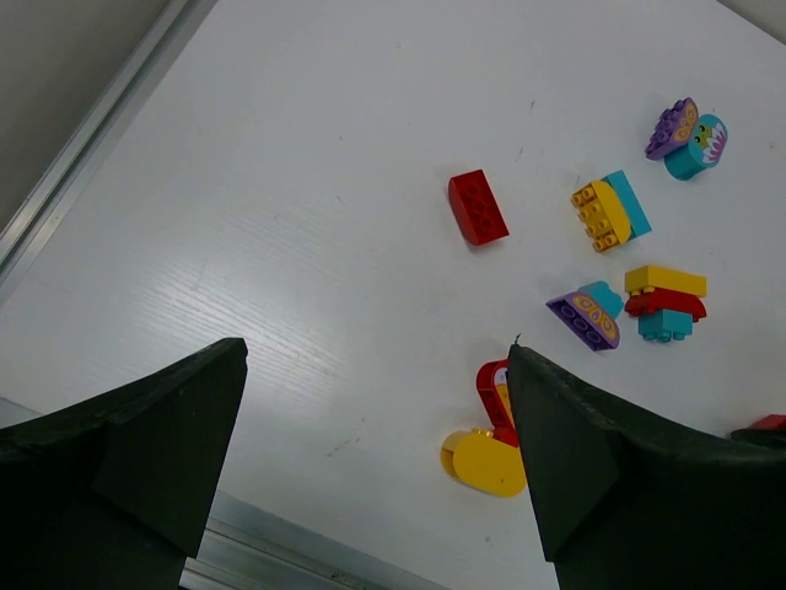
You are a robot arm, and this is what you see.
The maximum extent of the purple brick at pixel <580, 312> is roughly 6.2 cm.
